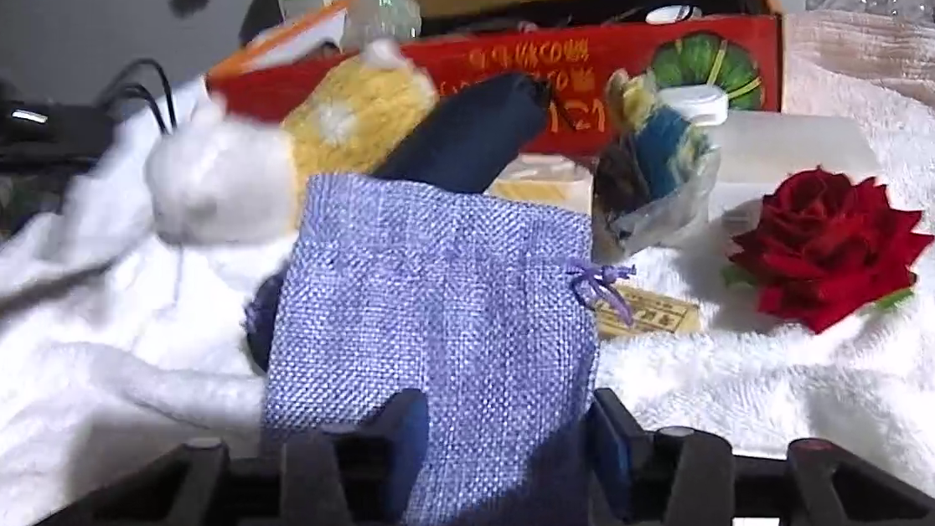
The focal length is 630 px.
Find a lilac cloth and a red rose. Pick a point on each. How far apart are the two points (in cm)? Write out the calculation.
Lilac cloth: pixel (448, 296), depth ≈ 14.5 cm
Red rose: pixel (830, 247), depth ≈ 15.8 cm
Gap in the image plane ≈ 10.4 cm
Depth gap = 15.8 − 14.5 = 1.3 cm
Distance = √(gap in the image plane² + depth gap²) = √(10.4² + 1.3²) = 10.5 cm
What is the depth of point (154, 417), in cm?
20.2
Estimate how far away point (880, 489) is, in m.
0.071
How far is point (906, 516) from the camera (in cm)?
6.6
